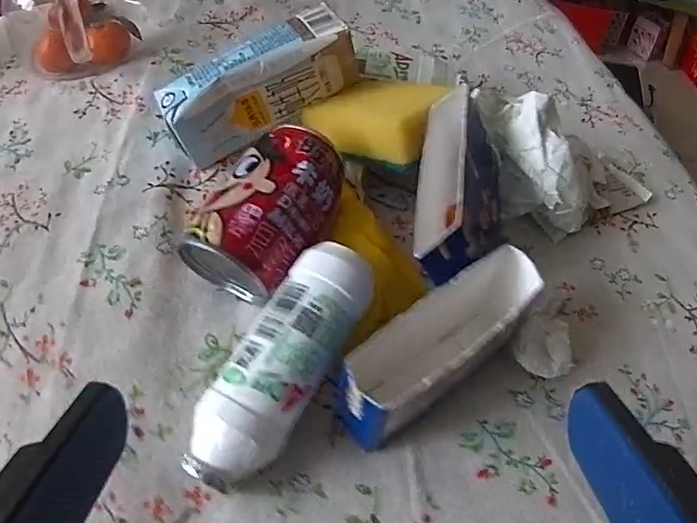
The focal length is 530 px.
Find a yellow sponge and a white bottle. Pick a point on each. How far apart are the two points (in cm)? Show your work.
Yellow sponge: pixel (376, 121), depth ≈ 27.0 cm
White bottle: pixel (247, 414), depth ≈ 18.8 cm
Difference in the image plane ≈ 13.8 cm
Depth difference = 27.0 − 18.8 = 8.2 cm
Straight-line distance = √(difference in the image plane² + depth difference²) = √(13.8² + 8.2²) = 16.1 cm
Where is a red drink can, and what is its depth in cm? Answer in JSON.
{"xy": [267, 206], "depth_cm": 23.5}
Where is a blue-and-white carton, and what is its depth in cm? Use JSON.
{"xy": [396, 376], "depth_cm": 18.2}
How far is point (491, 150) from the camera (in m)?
0.283
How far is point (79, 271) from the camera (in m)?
0.257
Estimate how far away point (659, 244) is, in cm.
29.9
